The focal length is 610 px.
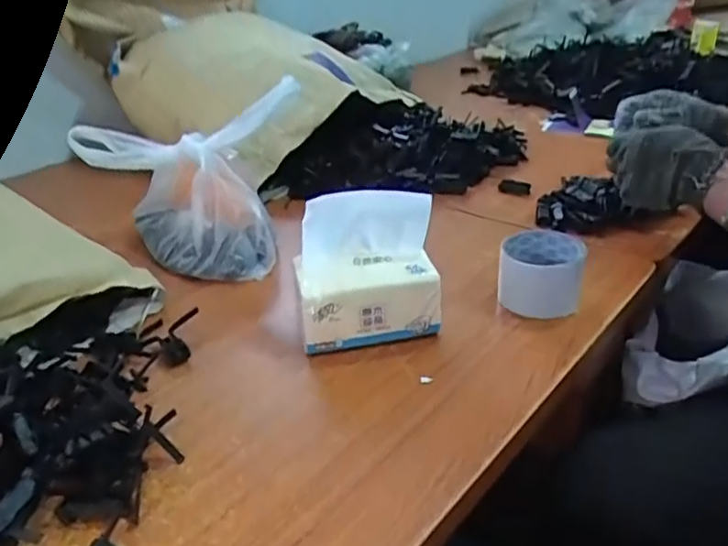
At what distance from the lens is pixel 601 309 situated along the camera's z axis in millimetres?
638

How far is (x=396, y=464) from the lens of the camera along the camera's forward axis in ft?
1.540

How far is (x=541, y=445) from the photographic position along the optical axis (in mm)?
632

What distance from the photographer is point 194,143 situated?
726 mm

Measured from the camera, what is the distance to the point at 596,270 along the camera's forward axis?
0.677 m

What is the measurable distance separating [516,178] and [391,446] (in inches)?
22.96

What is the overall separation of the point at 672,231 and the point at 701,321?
0.567 feet

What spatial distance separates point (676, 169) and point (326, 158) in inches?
19.73

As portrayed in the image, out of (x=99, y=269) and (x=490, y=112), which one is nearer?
(x=99, y=269)

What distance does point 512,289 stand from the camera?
2.082 feet

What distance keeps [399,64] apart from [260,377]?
0.979m

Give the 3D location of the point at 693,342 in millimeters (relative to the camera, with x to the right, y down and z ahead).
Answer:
(458, 96, 853)

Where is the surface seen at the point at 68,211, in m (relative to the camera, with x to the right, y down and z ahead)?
(-0.443, -0.093, 0.919)

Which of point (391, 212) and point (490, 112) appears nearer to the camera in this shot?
point (391, 212)

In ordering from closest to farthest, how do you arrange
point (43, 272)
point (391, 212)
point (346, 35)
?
point (391, 212), point (43, 272), point (346, 35)

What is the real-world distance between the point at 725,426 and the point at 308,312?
0.416m

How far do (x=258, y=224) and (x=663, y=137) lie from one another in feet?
1.547

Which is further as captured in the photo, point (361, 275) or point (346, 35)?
point (346, 35)

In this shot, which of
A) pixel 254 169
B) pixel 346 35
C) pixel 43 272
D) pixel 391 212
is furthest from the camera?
pixel 346 35

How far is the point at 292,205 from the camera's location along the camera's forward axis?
2.913 feet

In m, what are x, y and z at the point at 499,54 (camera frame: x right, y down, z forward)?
(0.410, -0.662, 1.859)

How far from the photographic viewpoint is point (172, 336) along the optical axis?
0.608m

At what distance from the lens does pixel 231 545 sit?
0.409 metres
